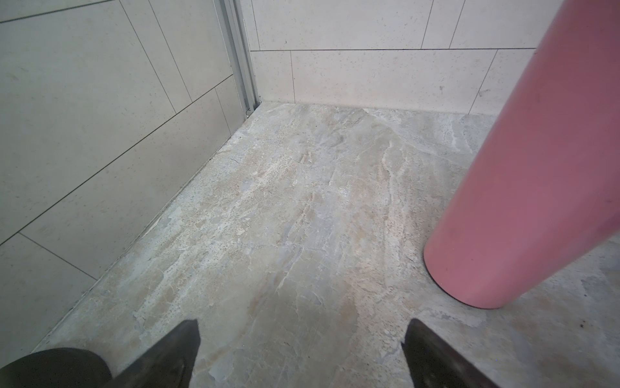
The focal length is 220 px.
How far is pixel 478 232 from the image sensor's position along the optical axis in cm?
12.8

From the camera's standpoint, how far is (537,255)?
0.367ft

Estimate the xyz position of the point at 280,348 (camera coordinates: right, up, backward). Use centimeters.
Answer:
(-1.5, -9.8, -15.6)

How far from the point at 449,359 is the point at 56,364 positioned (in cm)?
23.2

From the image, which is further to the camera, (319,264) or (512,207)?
(319,264)

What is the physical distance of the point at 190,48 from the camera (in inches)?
12.43

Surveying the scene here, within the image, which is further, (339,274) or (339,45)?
(339,45)

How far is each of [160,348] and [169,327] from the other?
0.120 m

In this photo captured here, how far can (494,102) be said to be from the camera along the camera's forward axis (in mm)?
337

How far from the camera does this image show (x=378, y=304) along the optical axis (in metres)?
0.168

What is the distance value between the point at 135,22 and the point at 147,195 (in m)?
0.187

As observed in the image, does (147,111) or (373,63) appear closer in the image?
(147,111)

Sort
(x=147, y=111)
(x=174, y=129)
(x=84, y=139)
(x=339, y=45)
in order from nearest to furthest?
(x=84, y=139), (x=147, y=111), (x=174, y=129), (x=339, y=45)

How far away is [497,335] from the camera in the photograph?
0.484 feet

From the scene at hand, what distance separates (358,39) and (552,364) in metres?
0.406

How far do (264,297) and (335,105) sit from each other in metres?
0.359

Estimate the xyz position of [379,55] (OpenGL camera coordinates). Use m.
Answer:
(0.128, 0.224, -0.351)

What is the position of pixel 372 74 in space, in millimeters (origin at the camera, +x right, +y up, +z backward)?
(122, 205, -370)

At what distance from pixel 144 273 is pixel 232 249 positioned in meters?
0.082

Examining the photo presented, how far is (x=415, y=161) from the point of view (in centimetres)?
26.8

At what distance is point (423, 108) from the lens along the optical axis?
14.71 inches

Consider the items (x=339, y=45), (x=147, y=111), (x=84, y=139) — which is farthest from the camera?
(x=339, y=45)

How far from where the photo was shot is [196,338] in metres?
0.090
